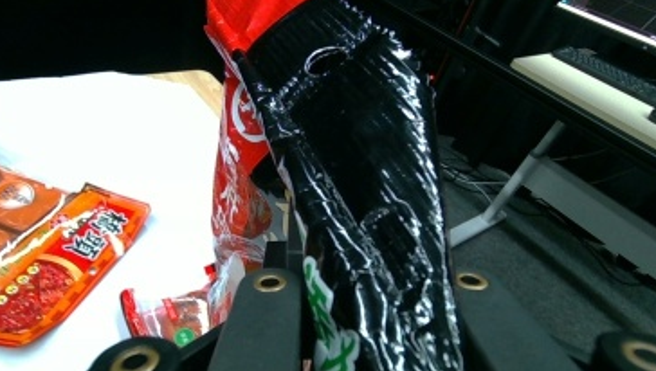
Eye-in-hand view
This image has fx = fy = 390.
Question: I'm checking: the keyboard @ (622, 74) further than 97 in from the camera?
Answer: No.

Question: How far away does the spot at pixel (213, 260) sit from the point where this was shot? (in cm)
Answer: About 43 cm.

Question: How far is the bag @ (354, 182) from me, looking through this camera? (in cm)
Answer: That's 8 cm.

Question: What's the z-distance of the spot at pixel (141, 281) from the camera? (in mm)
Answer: Around 384 mm.

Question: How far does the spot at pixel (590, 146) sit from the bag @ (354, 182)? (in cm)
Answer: About 187 cm, straight-line.

